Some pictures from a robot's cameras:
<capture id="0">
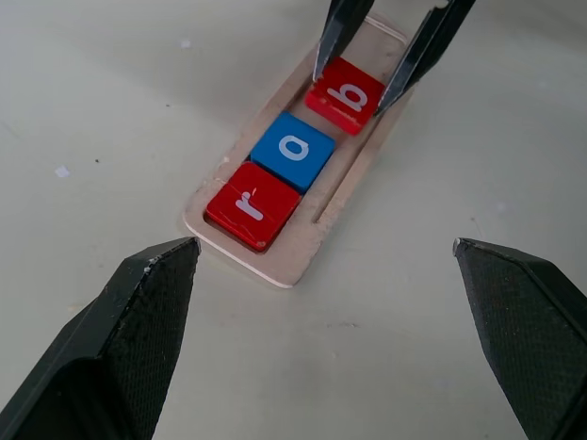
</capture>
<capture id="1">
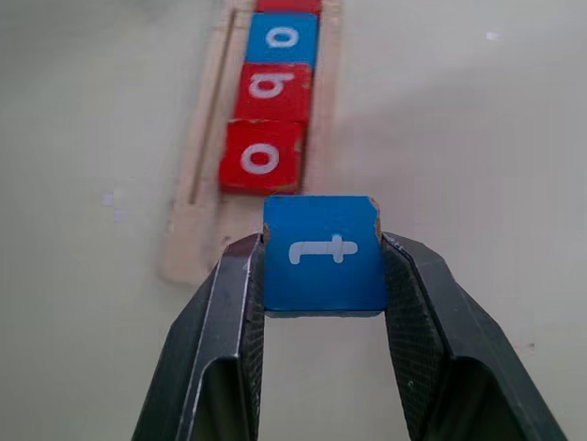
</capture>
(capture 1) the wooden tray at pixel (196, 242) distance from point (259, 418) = 8 cm.
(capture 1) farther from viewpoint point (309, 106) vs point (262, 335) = Point (309, 106).
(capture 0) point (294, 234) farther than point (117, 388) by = 10 cm.
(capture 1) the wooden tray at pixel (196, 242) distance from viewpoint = 14 cm.
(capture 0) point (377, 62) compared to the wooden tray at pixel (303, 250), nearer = The wooden tray at pixel (303, 250).
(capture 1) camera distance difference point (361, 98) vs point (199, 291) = 9 cm.
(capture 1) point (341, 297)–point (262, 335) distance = 2 cm.
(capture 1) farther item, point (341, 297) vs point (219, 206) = Point (219, 206).
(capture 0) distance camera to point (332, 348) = 15 cm.
